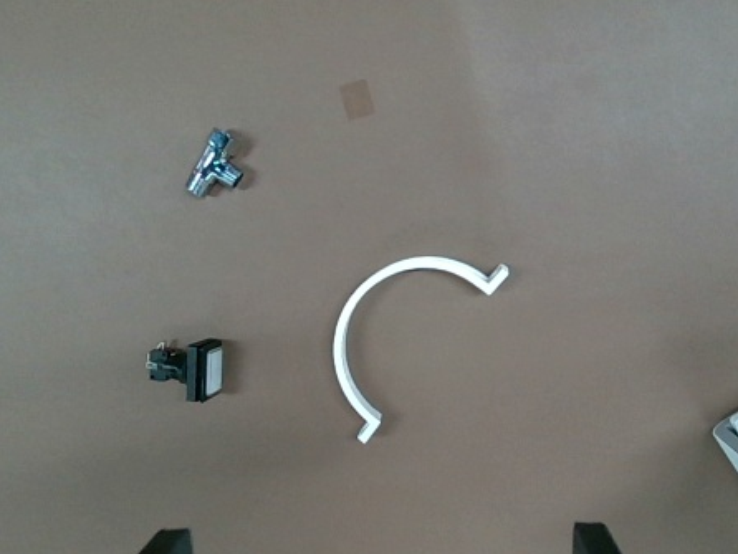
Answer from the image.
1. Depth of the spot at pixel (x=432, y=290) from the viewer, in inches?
22.1in
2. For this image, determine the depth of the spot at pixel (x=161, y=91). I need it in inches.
22.3in
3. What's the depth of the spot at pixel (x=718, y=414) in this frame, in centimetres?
55.1cm
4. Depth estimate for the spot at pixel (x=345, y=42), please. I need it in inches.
21.5in
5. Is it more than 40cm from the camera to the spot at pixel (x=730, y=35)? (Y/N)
Y
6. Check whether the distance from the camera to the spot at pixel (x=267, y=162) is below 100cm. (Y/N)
Y
